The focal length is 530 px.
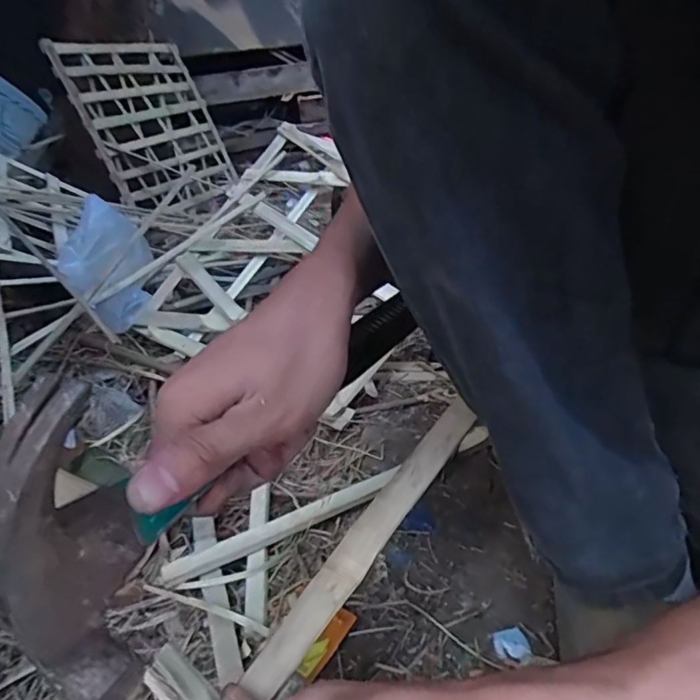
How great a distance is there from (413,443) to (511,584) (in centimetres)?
19.3

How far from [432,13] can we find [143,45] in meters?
1.52

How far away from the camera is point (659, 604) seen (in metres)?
0.34

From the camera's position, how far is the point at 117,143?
128.1 centimetres

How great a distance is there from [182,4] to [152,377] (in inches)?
62.07

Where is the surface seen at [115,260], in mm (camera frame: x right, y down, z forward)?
(-361, -138, 820)

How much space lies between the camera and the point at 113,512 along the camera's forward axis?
0.20m

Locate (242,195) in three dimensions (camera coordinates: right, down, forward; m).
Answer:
(-0.193, -0.278, 0.959)

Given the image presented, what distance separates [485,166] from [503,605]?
0.36 metres

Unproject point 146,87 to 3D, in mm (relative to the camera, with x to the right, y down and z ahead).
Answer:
(-531, -686, 1390)

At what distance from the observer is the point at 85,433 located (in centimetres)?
69.8

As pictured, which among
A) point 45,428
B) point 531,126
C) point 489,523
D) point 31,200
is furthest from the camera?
point 31,200

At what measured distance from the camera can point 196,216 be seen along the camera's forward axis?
1.48 metres

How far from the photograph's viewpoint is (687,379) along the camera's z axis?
15.37 inches

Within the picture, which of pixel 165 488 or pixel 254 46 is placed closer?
pixel 165 488

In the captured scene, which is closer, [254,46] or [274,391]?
[274,391]

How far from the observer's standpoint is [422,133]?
190 mm

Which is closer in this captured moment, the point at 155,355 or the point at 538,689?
the point at 538,689

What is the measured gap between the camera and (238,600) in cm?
44.0

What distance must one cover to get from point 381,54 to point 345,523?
422 millimetres

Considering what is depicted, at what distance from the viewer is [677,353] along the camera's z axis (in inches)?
11.67

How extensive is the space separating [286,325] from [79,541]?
0.379 feet

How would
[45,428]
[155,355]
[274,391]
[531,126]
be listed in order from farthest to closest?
[155,355]
[274,391]
[531,126]
[45,428]
